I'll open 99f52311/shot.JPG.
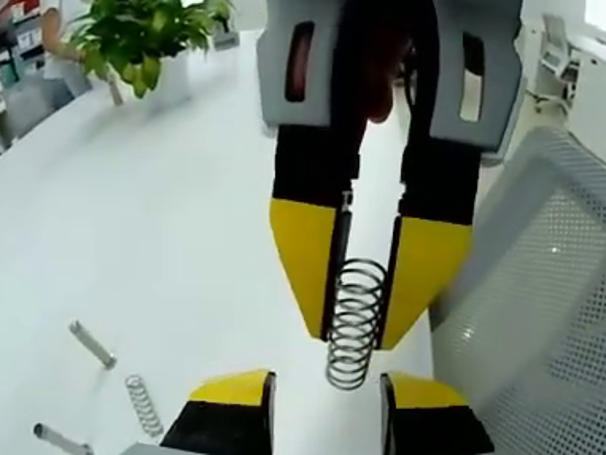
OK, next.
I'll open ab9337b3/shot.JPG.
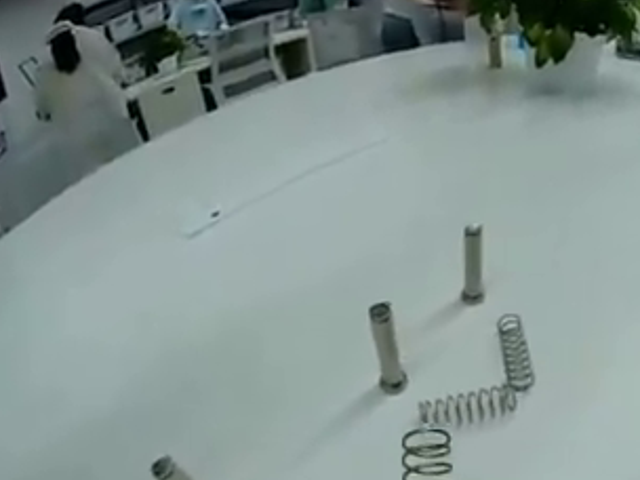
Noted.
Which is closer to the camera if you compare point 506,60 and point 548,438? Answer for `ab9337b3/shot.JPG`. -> The nearer to the camera, of point 506,60 and point 548,438, is point 548,438.
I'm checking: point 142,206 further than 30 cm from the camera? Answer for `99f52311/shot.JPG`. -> yes
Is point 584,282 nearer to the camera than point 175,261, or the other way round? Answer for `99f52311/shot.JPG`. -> Of point 175,261 and point 584,282, the lower depth value goes to point 584,282.
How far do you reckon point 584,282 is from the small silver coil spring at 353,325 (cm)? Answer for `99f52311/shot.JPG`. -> Between point 584,282 and the small silver coil spring at 353,325, the distance is 17.3 cm.
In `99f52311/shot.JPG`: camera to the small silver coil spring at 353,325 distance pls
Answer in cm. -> The small silver coil spring at 353,325 has a depth from the camera of 10.5 cm.
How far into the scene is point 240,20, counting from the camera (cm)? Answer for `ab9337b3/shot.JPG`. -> The distance between the camera and point 240,20 comes out to 509.7 cm.
